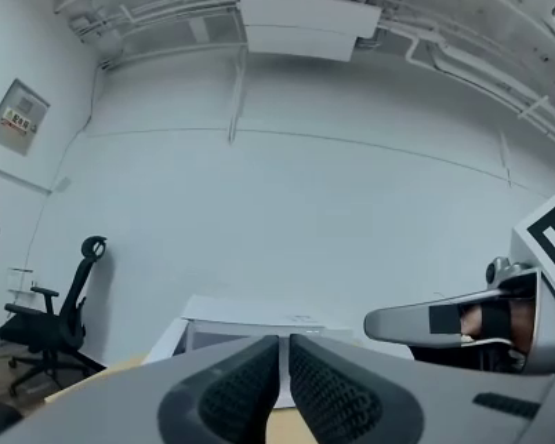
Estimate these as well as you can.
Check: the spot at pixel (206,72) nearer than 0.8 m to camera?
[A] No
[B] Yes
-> A
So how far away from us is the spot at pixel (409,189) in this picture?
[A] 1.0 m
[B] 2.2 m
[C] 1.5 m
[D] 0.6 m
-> C
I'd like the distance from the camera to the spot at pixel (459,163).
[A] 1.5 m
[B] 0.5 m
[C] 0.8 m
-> A
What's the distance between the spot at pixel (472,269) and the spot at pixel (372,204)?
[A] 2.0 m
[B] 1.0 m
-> B
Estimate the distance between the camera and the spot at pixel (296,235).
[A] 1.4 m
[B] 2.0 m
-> A
